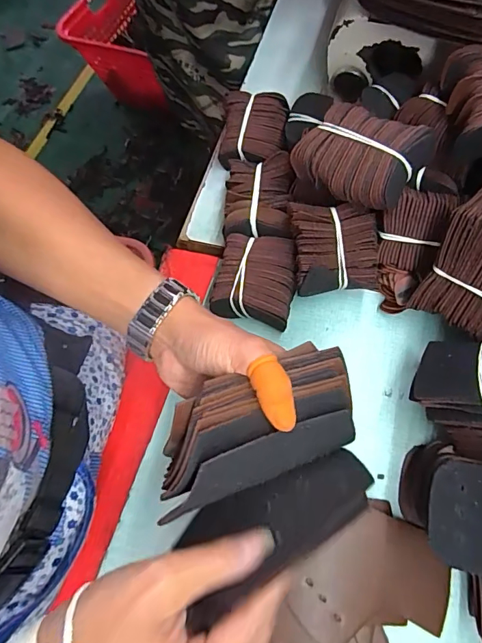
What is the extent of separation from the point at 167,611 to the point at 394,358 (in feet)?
0.909

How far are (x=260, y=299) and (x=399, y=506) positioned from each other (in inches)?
8.70

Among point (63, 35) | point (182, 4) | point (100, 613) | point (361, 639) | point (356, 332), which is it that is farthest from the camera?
point (63, 35)

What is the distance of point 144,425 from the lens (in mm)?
462

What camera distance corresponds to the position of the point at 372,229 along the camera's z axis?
0.386 metres

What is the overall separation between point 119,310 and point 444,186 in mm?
314

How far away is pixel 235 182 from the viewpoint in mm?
480

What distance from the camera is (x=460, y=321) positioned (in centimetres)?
35.3

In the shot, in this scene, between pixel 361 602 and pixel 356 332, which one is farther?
pixel 356 332

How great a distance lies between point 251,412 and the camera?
286 mm

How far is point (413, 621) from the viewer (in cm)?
35.9

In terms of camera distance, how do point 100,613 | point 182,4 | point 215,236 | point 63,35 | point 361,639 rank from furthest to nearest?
point 63,35 → point 182,4 → point 215,236 → point 361,639 → point 100,613

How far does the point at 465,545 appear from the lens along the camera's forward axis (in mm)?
295

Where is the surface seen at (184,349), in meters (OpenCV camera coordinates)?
(-0.035, 0.016, 0.314)

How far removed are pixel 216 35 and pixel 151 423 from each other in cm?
58.5

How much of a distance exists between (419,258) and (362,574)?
27.6cm

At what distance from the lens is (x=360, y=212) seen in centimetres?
38.8

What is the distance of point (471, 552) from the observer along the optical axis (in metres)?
0.294

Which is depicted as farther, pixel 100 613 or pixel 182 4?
pixel 182 4

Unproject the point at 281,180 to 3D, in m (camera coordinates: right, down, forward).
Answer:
(0.046, -0.158, 0.466)

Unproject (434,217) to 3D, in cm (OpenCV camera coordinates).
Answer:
(18.2, -9.9, 37.6)

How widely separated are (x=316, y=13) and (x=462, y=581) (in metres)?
0.749

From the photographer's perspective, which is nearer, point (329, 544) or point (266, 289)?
point (329, 544)
